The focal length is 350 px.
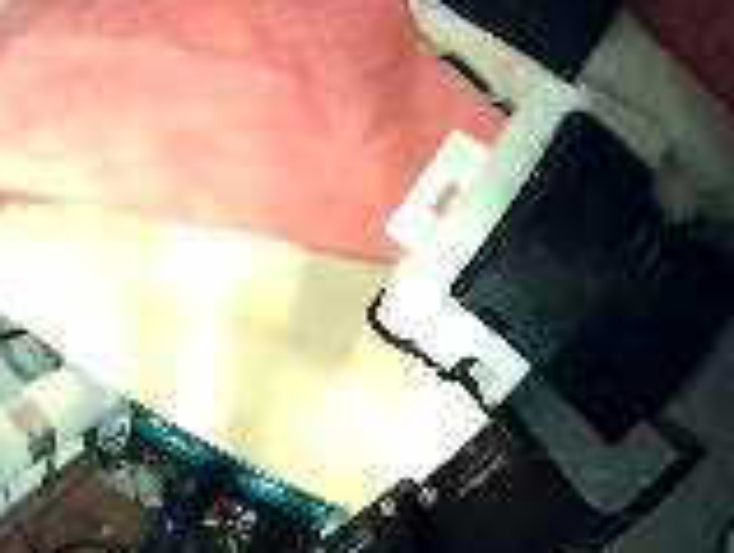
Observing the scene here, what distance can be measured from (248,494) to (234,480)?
0.093ft

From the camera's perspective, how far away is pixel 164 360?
311 mm

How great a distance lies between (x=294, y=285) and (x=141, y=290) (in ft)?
0.54

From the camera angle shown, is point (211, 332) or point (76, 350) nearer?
point (211, 332)

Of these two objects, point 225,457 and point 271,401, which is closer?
point 271,401

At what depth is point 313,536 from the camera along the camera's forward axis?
0.39 m

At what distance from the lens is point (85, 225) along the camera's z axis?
0.947 feet

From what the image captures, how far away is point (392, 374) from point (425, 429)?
58 millimetres

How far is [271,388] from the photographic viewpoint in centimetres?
29.5

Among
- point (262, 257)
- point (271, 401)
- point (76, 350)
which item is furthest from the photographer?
point (76, 350)

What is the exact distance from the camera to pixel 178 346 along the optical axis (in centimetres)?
30.3

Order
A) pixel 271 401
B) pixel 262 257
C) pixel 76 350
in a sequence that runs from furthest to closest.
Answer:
1. pixel 76 350
2. pixel 271 401
3. pixel 262 257

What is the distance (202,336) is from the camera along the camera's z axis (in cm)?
29.6

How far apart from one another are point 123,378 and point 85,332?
0.247 ft

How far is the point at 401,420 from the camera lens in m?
0.28

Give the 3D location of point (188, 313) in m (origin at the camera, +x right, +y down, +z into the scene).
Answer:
(-0.163, 0.033, 0.293)

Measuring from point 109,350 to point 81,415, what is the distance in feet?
0.38

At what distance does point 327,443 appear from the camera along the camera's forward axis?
300mm

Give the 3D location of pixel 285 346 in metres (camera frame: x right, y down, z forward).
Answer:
(-0.067, 0.058, 0.283)

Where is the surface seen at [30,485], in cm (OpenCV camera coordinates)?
(-142.3, 92.2, 89.4)

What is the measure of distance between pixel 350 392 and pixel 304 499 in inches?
8.41

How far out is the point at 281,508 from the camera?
0.40 metres
